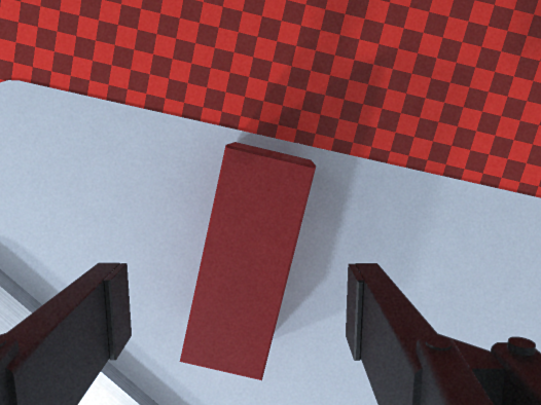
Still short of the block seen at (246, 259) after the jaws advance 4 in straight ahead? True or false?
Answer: false
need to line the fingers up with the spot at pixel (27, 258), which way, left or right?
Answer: left
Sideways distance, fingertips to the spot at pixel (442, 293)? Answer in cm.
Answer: right by 9.3 cm
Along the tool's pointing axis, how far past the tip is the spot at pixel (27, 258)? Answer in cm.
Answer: approx. 8.6 cm
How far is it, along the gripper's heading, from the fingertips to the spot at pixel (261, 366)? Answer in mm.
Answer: approx. 44 mm
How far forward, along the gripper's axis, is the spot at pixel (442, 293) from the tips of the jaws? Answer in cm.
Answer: approx. 8.0 cm
